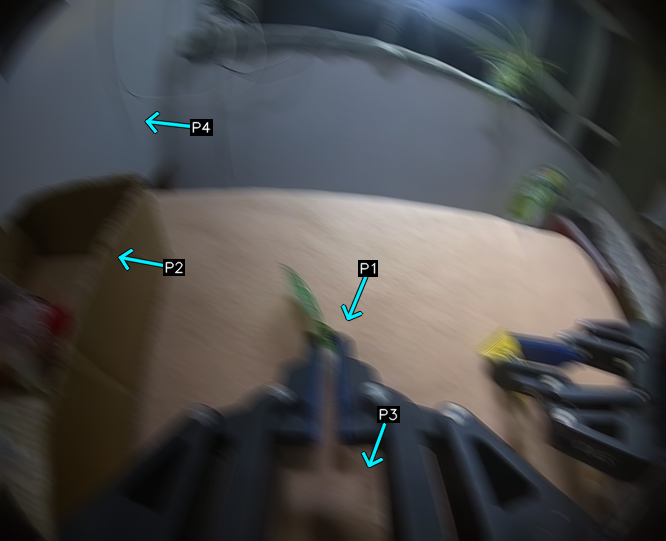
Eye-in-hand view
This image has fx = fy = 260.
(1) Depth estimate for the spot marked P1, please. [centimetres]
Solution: ~14.9 cm.
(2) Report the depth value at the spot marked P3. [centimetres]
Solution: ~9.4 cm.
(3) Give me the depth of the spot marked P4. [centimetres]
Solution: ~35.0 cm.
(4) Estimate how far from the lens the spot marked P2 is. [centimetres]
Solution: ~8.6 cm.
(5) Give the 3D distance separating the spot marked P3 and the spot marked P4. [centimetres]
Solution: ~61.4 cm.
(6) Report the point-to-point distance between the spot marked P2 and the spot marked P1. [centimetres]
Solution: ~12.6 cm.
